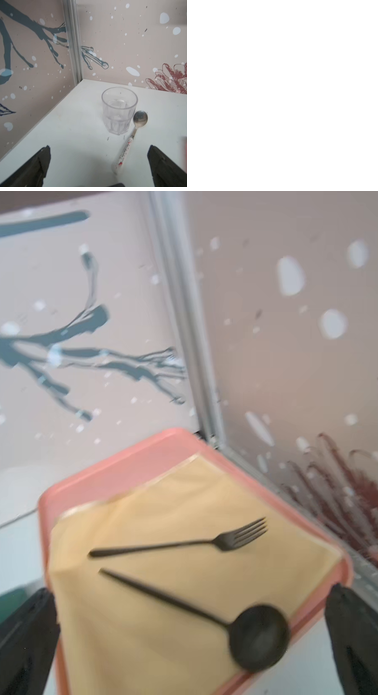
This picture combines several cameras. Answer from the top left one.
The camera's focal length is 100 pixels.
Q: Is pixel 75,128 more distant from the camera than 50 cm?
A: No
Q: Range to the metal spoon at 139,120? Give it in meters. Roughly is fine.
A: 0.28 m
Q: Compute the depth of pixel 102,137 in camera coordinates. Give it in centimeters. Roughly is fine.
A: 26 cm
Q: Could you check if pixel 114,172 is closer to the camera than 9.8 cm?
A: No
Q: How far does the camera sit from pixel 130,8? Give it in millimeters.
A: 370 mm
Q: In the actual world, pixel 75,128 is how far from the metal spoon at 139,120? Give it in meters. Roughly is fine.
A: 0.18 m
